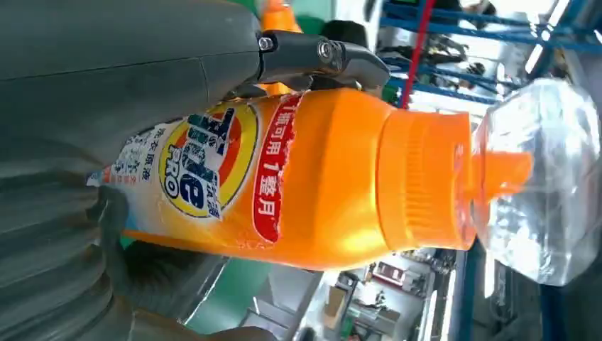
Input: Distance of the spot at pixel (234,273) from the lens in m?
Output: ~0.695 m.
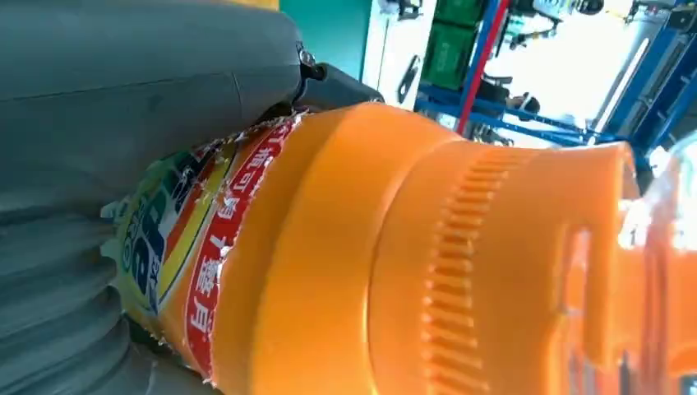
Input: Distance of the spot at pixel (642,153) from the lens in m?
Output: ~2.336 m.
